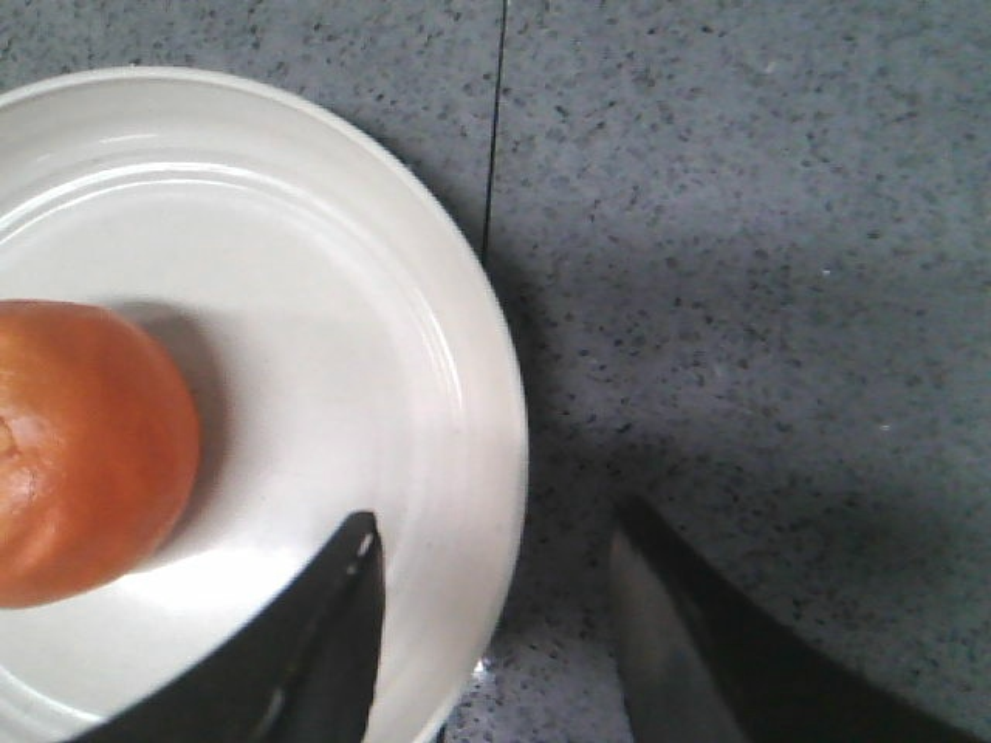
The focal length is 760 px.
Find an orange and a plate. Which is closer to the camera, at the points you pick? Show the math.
Orange: at (98, 414), depth: about 16.8 cm
Plate: at (205, 205), depth: about 22.3 cm
Depths: 16.8 < 22.3
Closer to the camera: orange
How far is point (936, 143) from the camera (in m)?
0.22
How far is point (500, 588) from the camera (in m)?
0.18
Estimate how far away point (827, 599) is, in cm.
20.1
